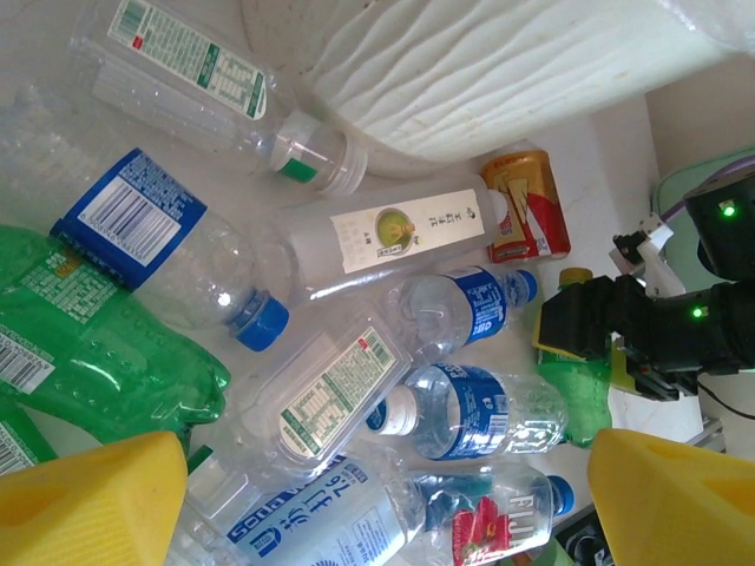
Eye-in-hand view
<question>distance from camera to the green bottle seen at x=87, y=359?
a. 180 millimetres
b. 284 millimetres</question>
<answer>a. 180 millimetres</answer>
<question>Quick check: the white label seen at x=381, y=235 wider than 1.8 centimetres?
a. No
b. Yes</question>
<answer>b. Yes</answer>
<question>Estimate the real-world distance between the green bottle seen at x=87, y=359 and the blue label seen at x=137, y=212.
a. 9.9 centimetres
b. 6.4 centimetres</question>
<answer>b. 6.4 centimetres</answer>
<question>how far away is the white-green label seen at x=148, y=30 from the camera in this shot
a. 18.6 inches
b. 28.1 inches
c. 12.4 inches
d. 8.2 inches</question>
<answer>d. 8.2 inches</answer>
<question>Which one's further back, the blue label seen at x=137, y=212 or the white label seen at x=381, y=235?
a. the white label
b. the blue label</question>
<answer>a. the white label</answer>
